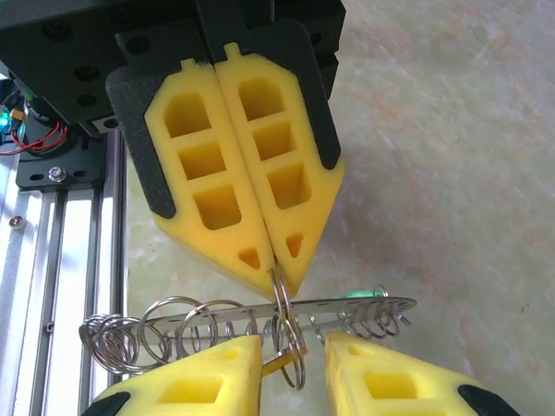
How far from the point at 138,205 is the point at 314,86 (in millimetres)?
266

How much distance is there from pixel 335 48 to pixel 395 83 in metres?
0.338

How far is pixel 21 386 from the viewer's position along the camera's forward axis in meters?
0.248

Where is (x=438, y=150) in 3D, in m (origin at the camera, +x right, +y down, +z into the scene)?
(0.178, -0.063, 0.393)

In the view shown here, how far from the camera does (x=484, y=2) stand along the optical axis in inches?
22.21

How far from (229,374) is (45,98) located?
97 mm

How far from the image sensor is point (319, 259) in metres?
0.314

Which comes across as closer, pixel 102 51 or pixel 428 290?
pixel 102 51

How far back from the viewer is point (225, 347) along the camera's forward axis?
0.271 ft

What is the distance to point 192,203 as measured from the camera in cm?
8.9

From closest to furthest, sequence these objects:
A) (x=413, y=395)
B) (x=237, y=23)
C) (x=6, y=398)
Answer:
(x=413, y=395), (x=237, y=23), (x=6, y=398)

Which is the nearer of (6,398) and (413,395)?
(413,395)

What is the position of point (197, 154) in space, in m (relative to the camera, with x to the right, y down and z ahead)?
(-0.020, -0.014, 0.092)

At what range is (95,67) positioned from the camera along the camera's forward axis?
0.106m

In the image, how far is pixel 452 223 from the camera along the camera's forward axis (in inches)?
13.65

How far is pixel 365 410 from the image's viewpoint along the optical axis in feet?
0.186
